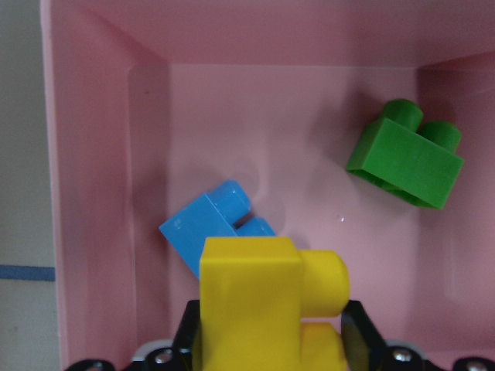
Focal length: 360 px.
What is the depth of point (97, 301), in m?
0.20
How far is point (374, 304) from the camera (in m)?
0.28
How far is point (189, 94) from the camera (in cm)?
26.0
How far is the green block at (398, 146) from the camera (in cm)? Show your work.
Actual span ≈ 7.0 cm
Endpoints: (364, 129), (457, 175)
Apparent span = √((457 − 364)² + (175 − 129)²) = 104 px
Depth = focal length × actual span / apparent span = 360 × 7.0 / 104 = 24.2 cm
